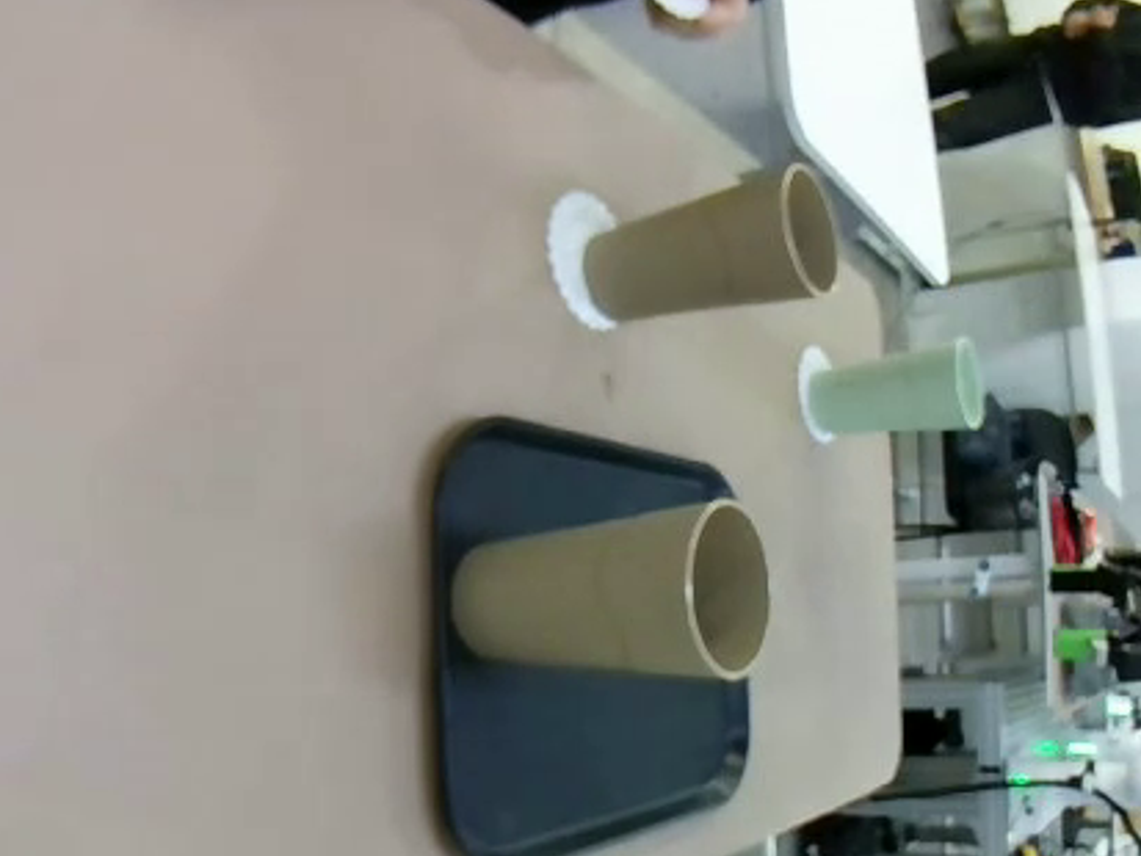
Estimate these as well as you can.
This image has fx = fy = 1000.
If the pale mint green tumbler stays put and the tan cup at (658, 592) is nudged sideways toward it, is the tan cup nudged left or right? right
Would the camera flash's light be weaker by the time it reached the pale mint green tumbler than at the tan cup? yes
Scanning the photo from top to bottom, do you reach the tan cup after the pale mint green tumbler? yes
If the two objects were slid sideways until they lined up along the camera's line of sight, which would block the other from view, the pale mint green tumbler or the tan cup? the tan cup
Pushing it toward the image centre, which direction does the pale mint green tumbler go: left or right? left
